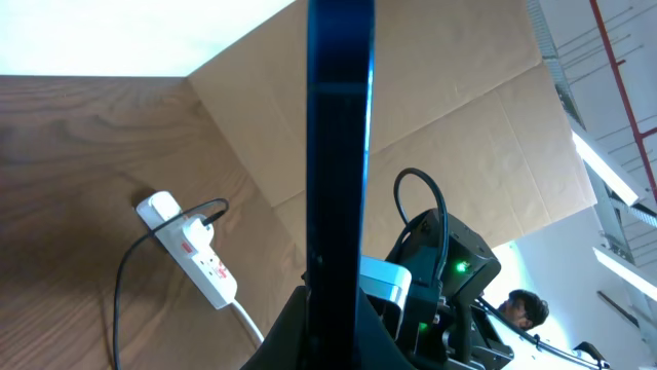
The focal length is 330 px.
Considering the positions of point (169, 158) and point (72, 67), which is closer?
point (72, 67)

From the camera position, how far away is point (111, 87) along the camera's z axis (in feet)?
1.87

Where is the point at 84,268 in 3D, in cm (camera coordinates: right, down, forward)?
(-27.7, 9.4, 37.1)

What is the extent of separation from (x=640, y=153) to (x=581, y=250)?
45.76 inches

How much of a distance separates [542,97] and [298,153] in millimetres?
630

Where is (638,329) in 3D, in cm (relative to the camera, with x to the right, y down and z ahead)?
(357.9, 167.8, 385.6)

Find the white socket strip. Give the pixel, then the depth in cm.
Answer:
(193, 250), 48.6 cm

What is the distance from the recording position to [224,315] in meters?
0.55

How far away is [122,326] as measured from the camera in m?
0.38

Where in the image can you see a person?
[524, 306]

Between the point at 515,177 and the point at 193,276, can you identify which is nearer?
the point at 193,276

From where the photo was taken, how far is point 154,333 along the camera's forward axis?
411 mm

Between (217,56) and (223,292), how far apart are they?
596 mm

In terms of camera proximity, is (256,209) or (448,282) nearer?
(448,282)

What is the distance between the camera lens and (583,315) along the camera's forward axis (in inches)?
153.16

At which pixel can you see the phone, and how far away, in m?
(341, 144), 0.052 m

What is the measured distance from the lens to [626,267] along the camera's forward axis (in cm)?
344.2

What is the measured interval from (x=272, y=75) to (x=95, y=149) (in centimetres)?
47.5

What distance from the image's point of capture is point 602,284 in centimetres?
378.9

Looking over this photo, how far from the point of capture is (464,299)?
0.27 meters
